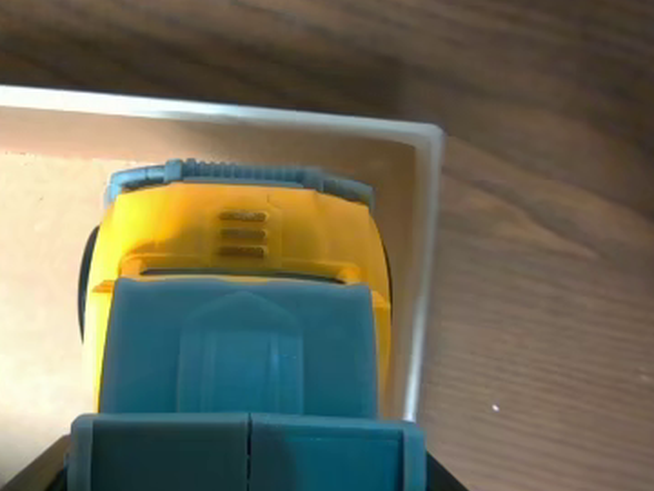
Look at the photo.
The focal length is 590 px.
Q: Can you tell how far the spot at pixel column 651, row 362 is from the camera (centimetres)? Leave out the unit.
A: 26.2
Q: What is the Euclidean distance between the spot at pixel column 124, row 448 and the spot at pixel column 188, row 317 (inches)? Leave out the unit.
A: 0.7
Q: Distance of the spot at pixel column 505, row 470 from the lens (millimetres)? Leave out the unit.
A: 254
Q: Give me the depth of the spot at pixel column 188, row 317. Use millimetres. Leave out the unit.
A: 76
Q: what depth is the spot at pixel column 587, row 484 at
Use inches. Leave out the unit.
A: 10.2
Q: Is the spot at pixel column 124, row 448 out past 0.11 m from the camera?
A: No.
